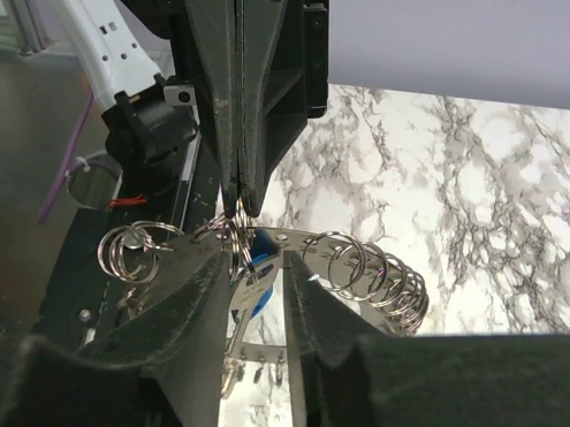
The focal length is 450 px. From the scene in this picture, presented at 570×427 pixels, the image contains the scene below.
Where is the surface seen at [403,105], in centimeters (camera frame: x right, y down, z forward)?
(19.0, -17.4, 72.6)

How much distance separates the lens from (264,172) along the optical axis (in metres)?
0.168

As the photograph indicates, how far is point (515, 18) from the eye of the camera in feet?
2.250

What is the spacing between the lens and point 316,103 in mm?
212

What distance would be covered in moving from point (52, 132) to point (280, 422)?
18.67 inches

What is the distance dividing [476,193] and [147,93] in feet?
1.467

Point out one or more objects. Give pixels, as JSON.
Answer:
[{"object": "blue key", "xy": [263, 297]}]

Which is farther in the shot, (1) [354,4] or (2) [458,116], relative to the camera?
(2) [458,116]

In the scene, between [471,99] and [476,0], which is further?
[471,99]

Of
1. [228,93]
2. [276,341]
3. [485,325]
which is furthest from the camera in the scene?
[485,325]

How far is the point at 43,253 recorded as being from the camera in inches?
19.44

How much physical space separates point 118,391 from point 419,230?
0.555m

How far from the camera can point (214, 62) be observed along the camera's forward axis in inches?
6.17

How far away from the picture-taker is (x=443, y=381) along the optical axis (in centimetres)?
3.2

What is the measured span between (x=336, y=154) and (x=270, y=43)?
19.28 inches

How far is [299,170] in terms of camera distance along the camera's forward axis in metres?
0.615

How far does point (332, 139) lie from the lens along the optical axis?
65.9 cm

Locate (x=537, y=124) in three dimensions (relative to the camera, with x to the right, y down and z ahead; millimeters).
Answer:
(409, -144, 734)
